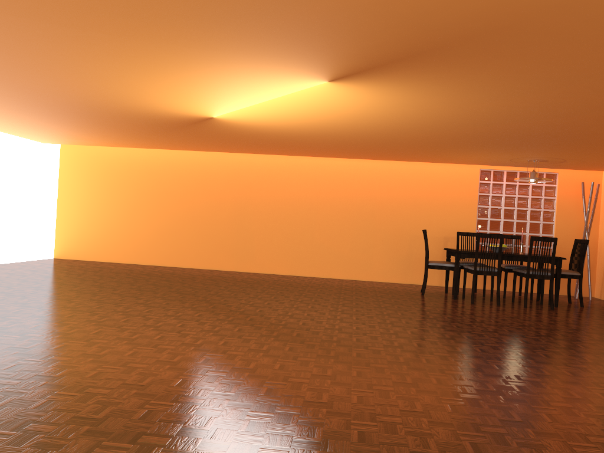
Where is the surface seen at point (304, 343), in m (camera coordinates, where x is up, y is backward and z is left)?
(-0.77, -3.43, -0.01)

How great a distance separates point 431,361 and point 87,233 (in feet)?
21.0

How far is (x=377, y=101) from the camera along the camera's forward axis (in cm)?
385

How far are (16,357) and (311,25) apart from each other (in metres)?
2.25

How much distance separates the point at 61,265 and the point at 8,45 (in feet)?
15.3

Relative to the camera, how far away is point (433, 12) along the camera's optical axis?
2.22 m

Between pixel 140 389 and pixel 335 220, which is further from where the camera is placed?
pixel 335 220

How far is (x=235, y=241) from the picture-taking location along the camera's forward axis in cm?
782

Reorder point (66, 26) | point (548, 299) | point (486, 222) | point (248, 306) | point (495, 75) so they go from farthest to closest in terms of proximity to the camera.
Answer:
1. point (486, 222)
2. point (548, 299)
3. point (248, 306)
4. point (495, 75)
5. point (66, 26)

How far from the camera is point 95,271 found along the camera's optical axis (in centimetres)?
670

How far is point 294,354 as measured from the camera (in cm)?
314

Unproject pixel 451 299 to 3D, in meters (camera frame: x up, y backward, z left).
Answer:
(-0.86, -6.09, -1.74)

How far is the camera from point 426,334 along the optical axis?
3.99m

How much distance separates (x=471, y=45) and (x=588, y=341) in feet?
8.95

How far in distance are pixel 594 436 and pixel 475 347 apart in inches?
60.3

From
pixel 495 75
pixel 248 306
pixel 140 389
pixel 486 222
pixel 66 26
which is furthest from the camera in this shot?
pixel 486 222

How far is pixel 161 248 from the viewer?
7933 millimetres

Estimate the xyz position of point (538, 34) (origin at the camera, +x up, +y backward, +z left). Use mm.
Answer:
(876, -2385, -1077)

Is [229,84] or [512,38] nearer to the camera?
[512,38]

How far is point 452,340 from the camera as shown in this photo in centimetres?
384

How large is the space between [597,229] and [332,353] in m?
5.74

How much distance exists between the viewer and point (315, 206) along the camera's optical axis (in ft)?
25.3

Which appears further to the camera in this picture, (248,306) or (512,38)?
(248,306)
